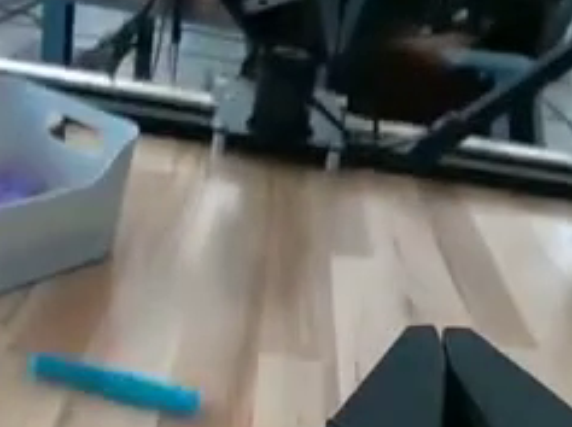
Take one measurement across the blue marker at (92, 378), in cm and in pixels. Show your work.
Real size ≈ 8.6 cm
Edges: (26, 362), (200, 405)
Size in the image = √((200 − 26)² + (405 − 362)²) = 179 px
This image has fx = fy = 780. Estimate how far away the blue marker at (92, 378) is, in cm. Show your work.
Depth = focal length × real size / size in the image = 780 × 8.6 / 179 = 37.5 cm
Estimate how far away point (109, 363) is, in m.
0.392
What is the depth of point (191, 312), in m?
0.451
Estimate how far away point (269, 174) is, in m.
0.671
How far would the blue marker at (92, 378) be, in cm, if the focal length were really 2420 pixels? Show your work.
Depth = focal length × real size / size in the image = 2420 × 8.6 / 179 = 116.3 cm
